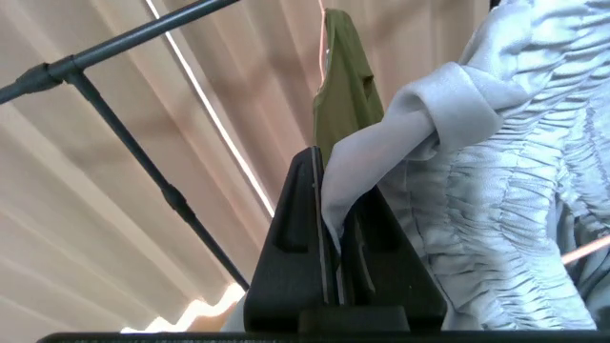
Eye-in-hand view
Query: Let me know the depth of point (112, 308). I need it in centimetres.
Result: 124.5 cm.
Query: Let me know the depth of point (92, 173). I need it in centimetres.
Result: 82.9 cm.
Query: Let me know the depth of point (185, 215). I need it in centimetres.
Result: 64.3 cm.
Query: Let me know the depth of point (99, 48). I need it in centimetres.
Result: 43.4 cm.
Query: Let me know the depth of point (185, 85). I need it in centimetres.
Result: 74.1 cm.
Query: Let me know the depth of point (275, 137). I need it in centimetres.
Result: 92.5 cm.
